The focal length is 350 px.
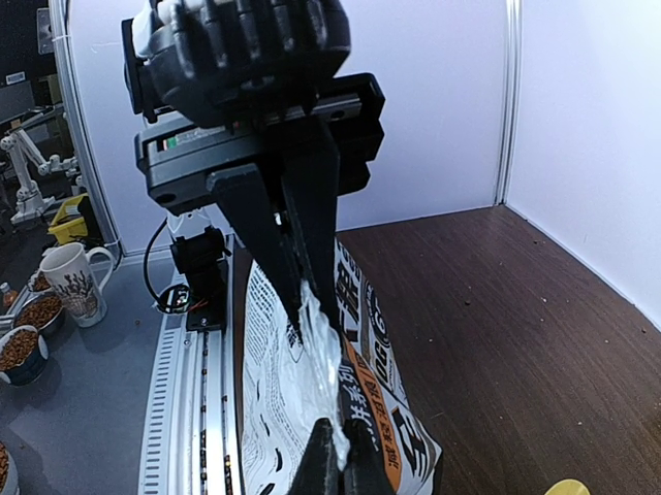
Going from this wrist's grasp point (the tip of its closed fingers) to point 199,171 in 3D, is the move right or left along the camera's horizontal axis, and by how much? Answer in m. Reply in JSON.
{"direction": "left", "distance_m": 0.052}

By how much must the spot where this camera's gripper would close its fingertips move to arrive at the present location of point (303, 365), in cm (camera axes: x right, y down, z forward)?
(-1.7, 0.3, 6.9)

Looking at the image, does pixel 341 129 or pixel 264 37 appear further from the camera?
pixel 341 129

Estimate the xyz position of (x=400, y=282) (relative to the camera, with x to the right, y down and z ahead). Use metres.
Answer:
(0.116, 0.066, 0.623)

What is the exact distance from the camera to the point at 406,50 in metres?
0.675

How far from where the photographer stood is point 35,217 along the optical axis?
956 mm

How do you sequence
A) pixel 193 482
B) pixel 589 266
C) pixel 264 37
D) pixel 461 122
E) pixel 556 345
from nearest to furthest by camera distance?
pixel 264 37, pixel 193 482, pixel 556 345, pixel 589 266, pixel 461 122

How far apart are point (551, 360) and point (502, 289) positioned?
17.7 cm

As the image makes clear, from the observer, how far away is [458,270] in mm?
639

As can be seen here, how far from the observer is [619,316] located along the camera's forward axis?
479mm

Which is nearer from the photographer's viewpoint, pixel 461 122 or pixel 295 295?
pixel 295 295

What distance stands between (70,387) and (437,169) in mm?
898

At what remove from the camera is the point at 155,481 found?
0.308 metres

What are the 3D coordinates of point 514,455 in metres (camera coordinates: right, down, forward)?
(0.207, 0.243, 0.319)

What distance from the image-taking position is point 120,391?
41.9 centimetres

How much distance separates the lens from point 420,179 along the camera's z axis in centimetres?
84.3

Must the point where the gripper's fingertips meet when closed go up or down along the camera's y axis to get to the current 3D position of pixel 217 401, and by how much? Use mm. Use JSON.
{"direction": "down", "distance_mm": 154}

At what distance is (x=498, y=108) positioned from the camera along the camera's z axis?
2.615ft

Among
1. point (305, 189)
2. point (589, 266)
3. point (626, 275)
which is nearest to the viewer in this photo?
point (305, 189)

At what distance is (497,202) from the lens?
3.010 ft

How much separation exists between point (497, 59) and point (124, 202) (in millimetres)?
952

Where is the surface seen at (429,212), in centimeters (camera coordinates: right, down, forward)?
(24.3, -8.5, 89.2)

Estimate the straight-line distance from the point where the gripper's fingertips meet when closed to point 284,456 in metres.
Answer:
0.122

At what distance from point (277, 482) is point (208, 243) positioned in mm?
422

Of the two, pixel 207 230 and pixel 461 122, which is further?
pixel 461 122

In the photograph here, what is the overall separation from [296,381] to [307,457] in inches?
3.94

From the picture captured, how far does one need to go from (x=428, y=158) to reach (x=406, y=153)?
0.063m
